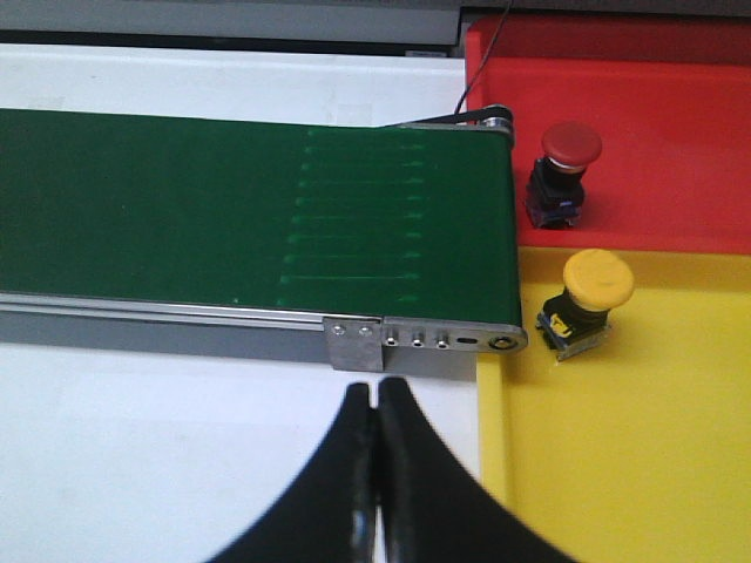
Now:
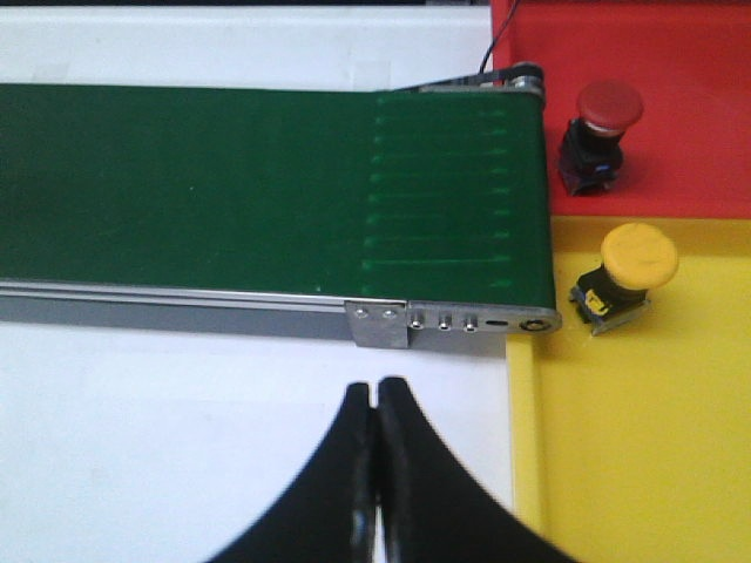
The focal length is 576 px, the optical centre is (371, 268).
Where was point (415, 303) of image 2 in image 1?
[390, 319]
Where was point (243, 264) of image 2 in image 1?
[224, 282]
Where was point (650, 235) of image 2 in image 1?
[608, 258]
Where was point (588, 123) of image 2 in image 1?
[552, 160]
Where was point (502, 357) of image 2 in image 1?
[473, 380]
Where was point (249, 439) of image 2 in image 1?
[222, 457]
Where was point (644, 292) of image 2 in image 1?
[605, 315]
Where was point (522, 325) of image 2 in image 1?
[491, 343]
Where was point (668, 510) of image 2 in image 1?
[631, 529]
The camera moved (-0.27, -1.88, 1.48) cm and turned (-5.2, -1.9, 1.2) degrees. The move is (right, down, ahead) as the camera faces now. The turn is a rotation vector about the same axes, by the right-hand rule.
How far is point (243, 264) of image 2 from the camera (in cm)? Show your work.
Match in image 1: (224, 282)
Lens distortion: small
Corrected for the turn = (224, 282) rotated by (5.2, 1.9, -1.2) degrees = (244, 233)
Shift in y = 233 - 264 = -31 px
Pixels from centre = 233 - 268 = -35 px
Depth = (focal length * move down - pixels from centre * move ahead) / shift = (576 * (-1.88) - (-35) * 1.48) / (-31) = (-1082.88 - (-51.8)) / (-31) = -1031.08 / (-31) = 33.3 cm
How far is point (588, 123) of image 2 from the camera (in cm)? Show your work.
Match in image 1: (552, 160)
Lens distortion: small
Corrected for the turn = (552, 160) rotated by (5.2, 1.9, -1.2) degrees = (575, 99)
Shift in y = 99 - 123 = -24 px
Pixels from centre = 99 - 268 = -169 px
Depth = (focal length * move down - pixels from centre * move ahead) / shift = (576 * (-1.88) - (-169) * 1.48) / (-24) = (-1082.88 - (-250.12)) / (-24) = -832.76 / (-24) = 34.7 cm
